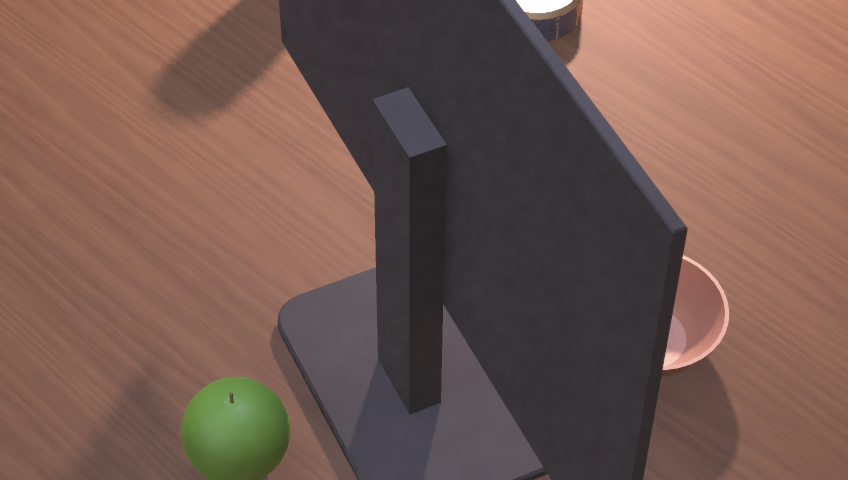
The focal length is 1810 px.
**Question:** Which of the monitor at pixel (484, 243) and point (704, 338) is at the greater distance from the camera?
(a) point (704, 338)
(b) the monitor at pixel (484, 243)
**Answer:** a

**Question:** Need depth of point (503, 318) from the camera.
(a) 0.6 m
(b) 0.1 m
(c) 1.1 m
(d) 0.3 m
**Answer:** c

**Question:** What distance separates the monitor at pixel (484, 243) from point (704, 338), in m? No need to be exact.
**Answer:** 0.3 m

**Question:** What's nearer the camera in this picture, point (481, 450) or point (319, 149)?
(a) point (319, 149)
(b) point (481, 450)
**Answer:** b

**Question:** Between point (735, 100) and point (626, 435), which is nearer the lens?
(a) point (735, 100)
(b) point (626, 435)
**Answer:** b

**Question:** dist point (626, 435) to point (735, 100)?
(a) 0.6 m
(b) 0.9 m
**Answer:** a

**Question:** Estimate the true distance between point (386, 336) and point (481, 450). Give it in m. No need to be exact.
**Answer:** 0.1 m

